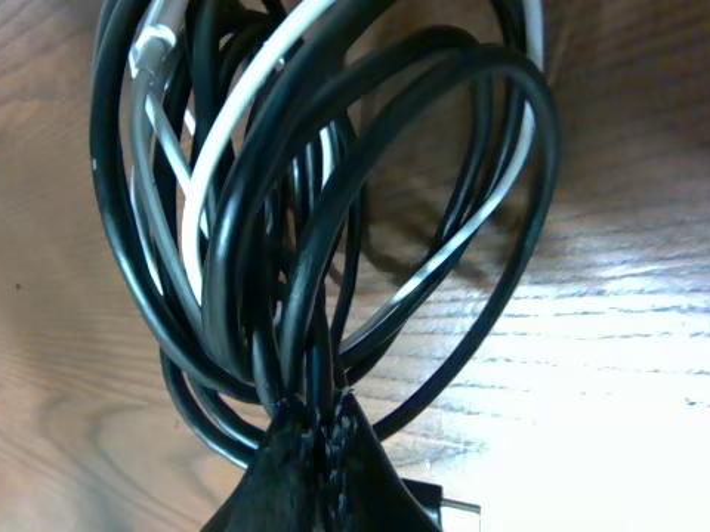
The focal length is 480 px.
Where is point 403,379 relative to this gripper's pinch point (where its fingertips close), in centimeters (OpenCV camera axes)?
(2.5, 0.4, 7.1)

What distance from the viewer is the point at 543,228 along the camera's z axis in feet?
0.422

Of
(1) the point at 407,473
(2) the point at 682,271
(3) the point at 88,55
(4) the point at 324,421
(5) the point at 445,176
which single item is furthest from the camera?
(3) the point at 88,55

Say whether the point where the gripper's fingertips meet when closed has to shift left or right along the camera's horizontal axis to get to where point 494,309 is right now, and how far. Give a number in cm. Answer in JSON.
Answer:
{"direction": "right", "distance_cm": 4.6}

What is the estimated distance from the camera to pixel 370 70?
0.080 meters

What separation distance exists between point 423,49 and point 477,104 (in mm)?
41

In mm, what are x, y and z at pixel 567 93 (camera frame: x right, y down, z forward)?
(50, -41, 118)

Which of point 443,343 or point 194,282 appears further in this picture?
point 443,343

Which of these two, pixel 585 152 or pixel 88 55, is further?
pixel 88 55

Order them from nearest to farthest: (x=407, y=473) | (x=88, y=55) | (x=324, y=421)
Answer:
(x=324, y=421) < (x=407, y=473) < (x=88, y=55)

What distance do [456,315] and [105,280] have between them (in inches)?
7.93

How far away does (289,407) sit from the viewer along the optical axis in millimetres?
77

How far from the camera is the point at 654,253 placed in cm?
11.8

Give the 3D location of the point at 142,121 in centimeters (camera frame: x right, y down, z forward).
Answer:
(-4.0, -2.7, 8.7)

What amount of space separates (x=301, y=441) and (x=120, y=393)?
262 millimetres

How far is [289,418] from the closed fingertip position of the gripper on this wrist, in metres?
0.024

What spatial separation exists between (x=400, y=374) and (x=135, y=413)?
7.62 inches

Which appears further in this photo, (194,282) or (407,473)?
(407,473)

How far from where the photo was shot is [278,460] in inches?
2.69

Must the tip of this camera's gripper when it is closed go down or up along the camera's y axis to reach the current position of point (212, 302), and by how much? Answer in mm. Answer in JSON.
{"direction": "up", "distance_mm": 28}

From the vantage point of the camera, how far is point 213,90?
0.289ft

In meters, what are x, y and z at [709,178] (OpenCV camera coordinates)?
(0.075, -0.019, 0.109)

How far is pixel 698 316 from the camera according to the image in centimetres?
11.7

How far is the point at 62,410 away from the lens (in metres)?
0.343

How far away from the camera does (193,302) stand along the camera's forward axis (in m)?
0.090

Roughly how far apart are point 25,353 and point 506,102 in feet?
1.297

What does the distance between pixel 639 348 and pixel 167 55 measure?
0.127 m
